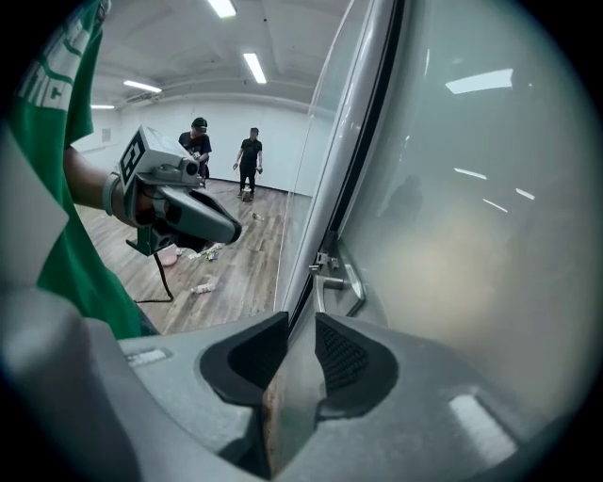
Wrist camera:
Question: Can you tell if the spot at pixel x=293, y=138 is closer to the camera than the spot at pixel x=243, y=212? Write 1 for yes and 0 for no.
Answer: 0

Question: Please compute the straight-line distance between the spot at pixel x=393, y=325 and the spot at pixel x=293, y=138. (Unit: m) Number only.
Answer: 4.556

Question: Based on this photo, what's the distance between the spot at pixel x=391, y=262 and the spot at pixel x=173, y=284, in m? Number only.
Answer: 1.656

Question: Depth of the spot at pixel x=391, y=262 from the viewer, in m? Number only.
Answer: 0.173

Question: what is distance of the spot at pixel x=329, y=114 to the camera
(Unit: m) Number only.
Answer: 0.444

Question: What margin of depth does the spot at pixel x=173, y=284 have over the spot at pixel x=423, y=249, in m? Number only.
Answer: 0.929

